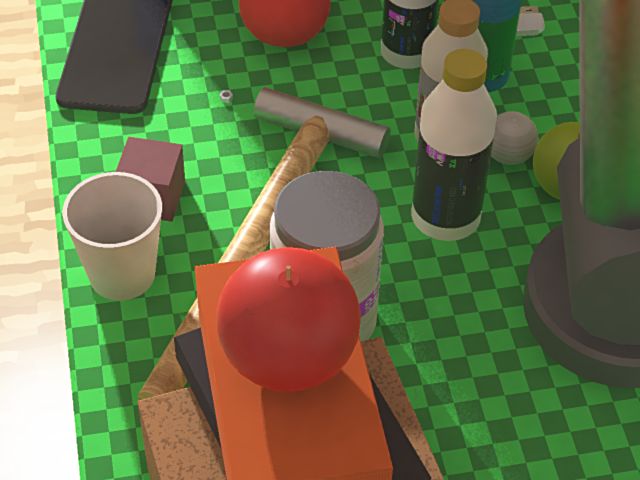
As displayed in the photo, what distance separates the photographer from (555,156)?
1106 millimetres

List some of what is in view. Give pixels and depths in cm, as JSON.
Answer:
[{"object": "bottle", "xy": [454, 150], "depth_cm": 103.7}, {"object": "hammer", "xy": [293, 164], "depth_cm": 113.0}]

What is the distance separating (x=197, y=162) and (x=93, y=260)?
0.546ft

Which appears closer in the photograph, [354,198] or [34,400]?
[354,198]

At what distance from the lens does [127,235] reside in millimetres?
1092

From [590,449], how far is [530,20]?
42.6cm

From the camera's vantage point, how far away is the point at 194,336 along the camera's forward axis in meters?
0.919

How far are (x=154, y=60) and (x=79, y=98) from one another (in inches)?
2.94

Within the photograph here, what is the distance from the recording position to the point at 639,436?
3.309 feet

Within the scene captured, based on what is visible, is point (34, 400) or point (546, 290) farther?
point (34, 400)

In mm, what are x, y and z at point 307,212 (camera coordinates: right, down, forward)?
(-8, -18, 966)

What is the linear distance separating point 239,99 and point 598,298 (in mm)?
384

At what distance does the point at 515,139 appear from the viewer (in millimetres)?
1135

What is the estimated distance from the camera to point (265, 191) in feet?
3.656

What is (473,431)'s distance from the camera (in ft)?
3.310

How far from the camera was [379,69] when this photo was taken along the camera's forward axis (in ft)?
4.049

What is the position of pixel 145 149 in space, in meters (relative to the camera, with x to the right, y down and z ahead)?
(-0.135, -0.070, 1.113)

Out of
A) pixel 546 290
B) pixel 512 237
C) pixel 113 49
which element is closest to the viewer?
pixel 546 290
